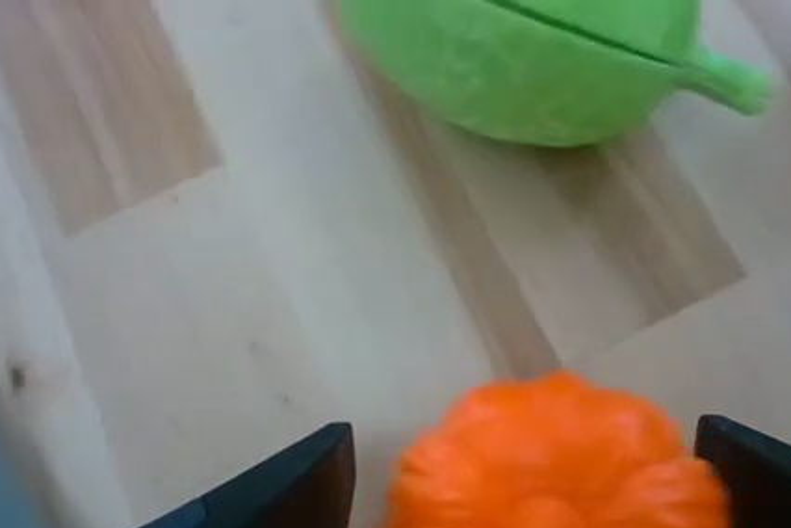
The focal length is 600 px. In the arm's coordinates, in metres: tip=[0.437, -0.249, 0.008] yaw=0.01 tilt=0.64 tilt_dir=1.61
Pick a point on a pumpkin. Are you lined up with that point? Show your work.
Pumpkin: at (552, 512)
Where the gripper would land if lowered straight down: (521, 446)
Error right in the picture ~ 0.003 m
Error up in the picture ~ -0.012 m
Picture right, in the arm's axes = (cos(yaw), sin(yaw)) = (cos(0.01), sin(0.01)) = (1.000, 0.010)
Picture up, in the arm's axes = (-sin(yaw), cos(yaw)) = (-0.010, 1.000)
Move = error right * picture right + error up * picture up = 0.003 * (1.000, 0.010) + (-0.012) * (-0.010, 1.000) = (0.003, -0.012) m
Goal = tip + move = (0.437, -0.249) + (0.003, -0.012) = (0.440, -0.261) m
Distance to move = sqrt(0.003**2 + (-0.012)**2) = 0.012 m
Lined up (within 0.02 m)? 0.012 < 0.02, so yes
